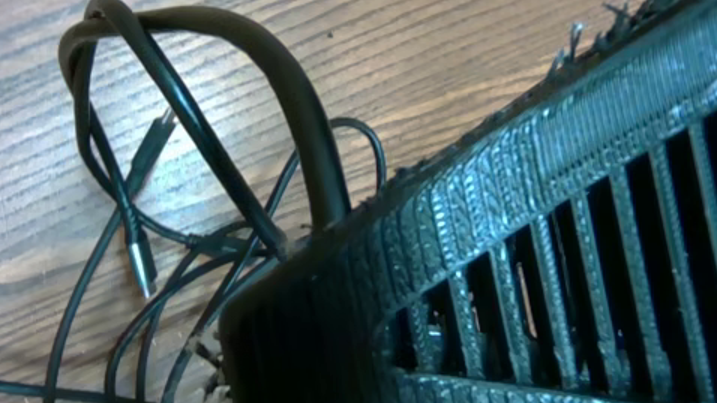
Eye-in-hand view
Q: From the camera, how far is the spot at pixel x=683, y=75?
A: 4.7 cm
Q: Need depth of the spot at pixel x=138, y=134 from the camera.
A: 25.1 cm
Q: What depth would a depth sensor at the camera report for the spot at pixel x=426, y=303?
A: 4.9 cm
Q: Please tell me the depth of the metal-tipped plug near x=138, y=264 as seen from the camera.
A: 24.2 cm
Q: Quick check: how far is the metal-tipped plug near x=138, y=264 from the spot at pixel x=363, y=18?
A: 20.2 cm
Q: Distance from camera to the spot at pixel x=363, y=18: does it exceed 20 cm? Answer yes or no.
A: yes
